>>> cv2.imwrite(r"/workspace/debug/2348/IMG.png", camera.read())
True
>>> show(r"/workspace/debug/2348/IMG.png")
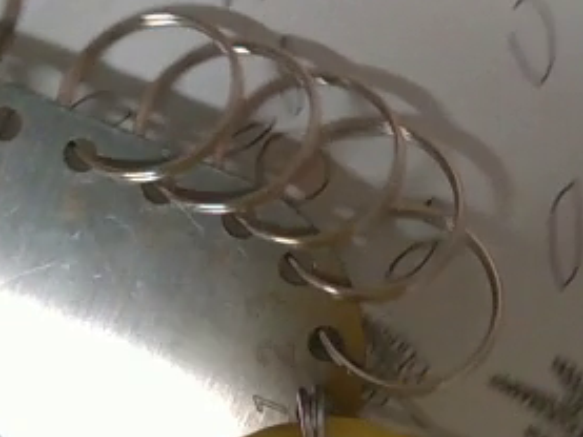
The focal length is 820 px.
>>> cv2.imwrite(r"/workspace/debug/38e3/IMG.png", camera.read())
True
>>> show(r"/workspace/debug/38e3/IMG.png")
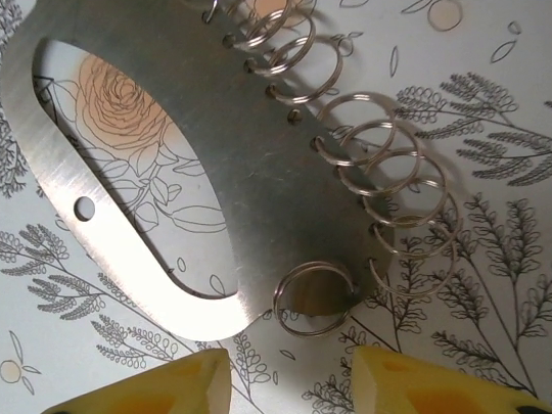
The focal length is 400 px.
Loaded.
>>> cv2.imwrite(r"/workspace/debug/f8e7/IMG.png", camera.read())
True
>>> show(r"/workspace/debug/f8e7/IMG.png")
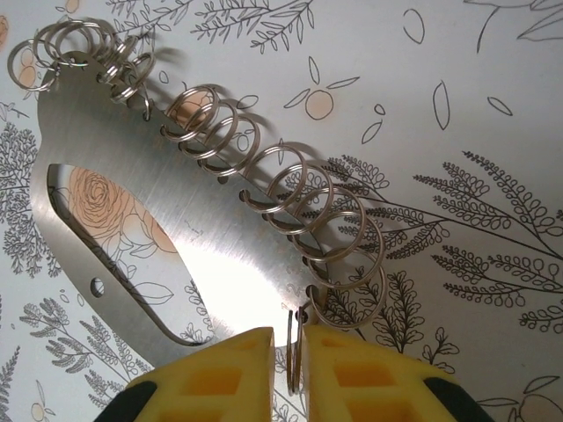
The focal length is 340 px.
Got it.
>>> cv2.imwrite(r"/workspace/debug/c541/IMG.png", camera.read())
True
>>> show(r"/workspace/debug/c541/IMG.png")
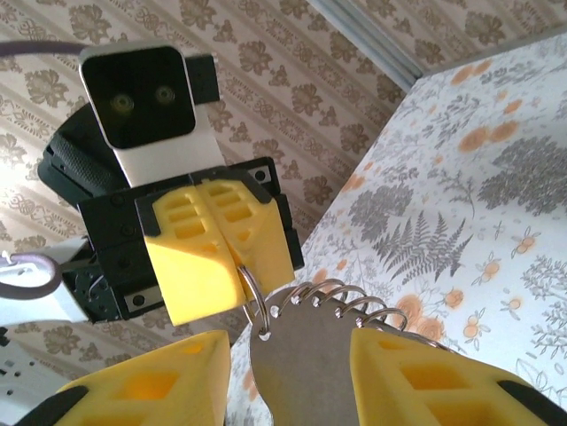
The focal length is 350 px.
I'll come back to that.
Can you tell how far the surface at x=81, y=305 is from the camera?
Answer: 27.0 centimeters
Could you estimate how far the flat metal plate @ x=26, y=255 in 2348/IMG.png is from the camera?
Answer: 10.4 centimeters
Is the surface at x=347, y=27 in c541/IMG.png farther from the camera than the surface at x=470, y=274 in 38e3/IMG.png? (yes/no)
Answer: yes
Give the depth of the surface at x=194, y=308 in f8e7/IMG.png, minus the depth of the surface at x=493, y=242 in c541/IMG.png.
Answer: -20.7 centimeters
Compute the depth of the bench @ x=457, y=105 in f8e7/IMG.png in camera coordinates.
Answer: 9.1 centimeters
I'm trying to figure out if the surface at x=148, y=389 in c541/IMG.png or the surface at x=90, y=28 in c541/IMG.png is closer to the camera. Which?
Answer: the surface at x=148, y=389 in c541/IMG.png
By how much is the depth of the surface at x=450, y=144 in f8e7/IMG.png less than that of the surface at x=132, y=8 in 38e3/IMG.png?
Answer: 4.0 centimeters
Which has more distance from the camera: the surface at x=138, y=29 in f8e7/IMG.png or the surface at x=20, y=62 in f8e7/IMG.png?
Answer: the surface at x=20, y=62 in f8e7/IMG.png
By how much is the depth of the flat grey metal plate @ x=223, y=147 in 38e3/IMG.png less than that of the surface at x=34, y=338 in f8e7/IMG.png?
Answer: 3.3 centimeters
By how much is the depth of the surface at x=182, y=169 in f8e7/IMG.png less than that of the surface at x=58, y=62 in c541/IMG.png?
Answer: 50.5 centimeters
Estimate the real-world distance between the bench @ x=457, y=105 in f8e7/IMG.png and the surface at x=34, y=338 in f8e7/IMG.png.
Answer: 19.3 centimeters
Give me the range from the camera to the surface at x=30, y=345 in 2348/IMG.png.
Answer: 10.5 centimeters
